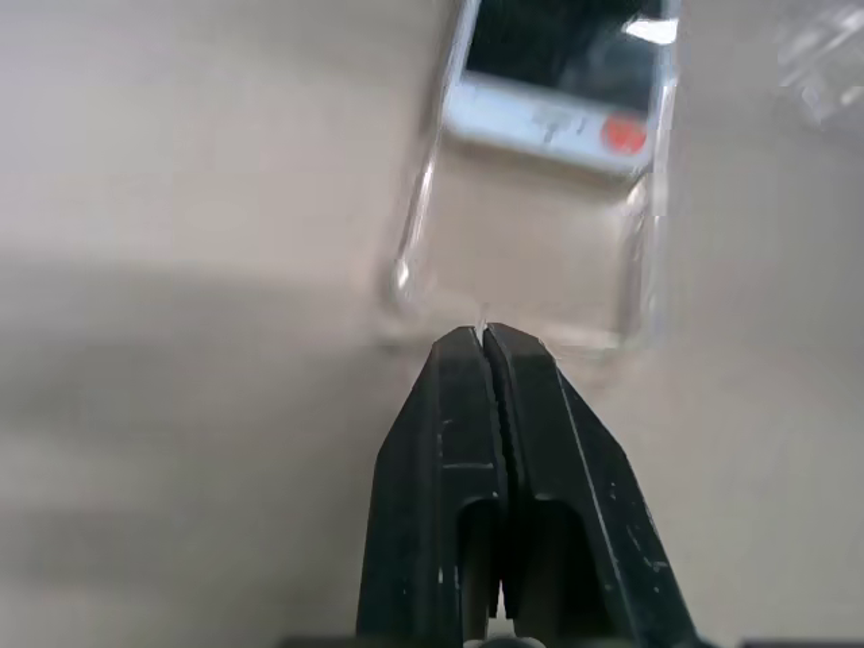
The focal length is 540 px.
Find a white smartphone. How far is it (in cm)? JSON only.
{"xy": [571, 108], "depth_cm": 12.4}
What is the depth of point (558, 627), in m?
0.060
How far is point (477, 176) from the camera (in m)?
0.122
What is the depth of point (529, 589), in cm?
6.3
